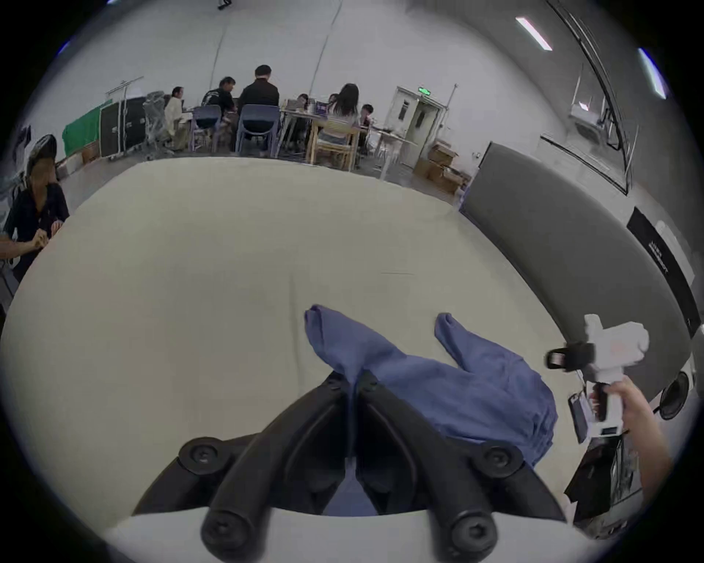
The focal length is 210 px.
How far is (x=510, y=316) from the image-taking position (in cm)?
48.4

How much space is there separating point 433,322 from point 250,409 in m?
0.345

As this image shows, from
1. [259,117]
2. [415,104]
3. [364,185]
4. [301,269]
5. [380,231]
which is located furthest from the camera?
[415,104]

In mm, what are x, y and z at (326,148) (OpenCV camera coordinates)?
(-323, -1673, 2240)

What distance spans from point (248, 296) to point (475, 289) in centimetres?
56.0

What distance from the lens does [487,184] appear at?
37.63 inches

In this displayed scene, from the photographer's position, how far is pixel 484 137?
4819 millimetres

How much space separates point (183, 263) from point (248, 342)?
21.9cm

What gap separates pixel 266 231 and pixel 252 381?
0.333 m

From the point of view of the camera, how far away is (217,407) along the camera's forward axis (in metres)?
0.184

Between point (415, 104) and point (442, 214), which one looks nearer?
point (442, 214)

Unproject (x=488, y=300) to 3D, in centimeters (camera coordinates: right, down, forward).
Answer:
(38.6, 5.0, 50.8)

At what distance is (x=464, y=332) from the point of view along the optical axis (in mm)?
366

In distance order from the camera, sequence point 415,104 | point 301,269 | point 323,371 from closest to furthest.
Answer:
point 323,371
point 301,269
point 415,104

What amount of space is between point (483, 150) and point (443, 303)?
776.1 centimetres

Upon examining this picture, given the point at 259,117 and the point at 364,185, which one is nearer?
the point at 364,185

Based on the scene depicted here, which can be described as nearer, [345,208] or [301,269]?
[301,269]

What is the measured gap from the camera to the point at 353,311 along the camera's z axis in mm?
350

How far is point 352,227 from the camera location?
56.0 cm

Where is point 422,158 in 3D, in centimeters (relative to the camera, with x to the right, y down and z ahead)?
(198.3, -350.4, 498.8)

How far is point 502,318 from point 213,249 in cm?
71.3

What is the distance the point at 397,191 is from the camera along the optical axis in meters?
0.979

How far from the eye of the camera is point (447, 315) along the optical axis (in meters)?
0.386
